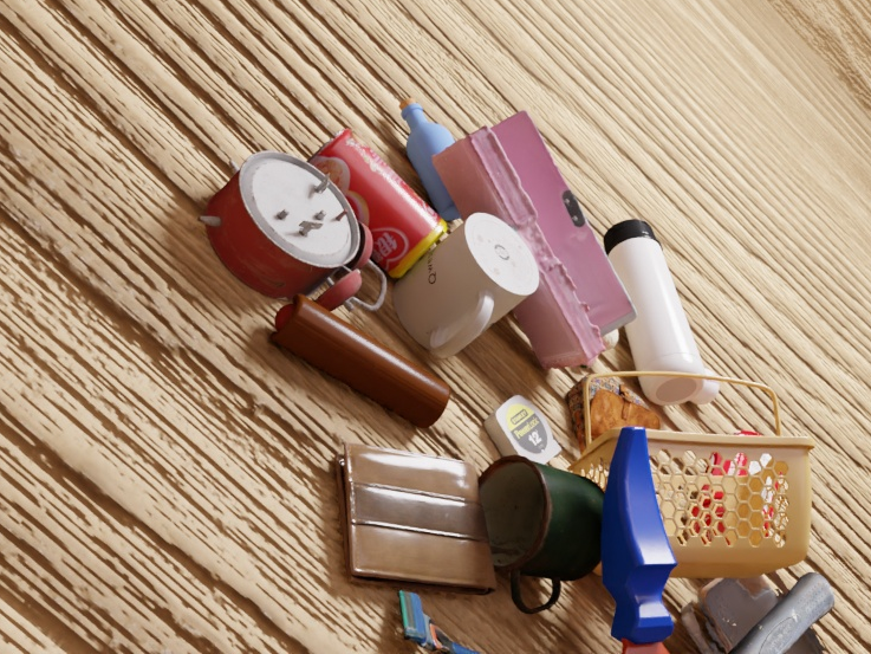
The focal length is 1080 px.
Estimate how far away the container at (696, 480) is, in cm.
91.8
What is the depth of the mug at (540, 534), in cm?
81.9
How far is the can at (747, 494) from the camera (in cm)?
107.4
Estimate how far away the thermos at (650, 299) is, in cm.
120.4
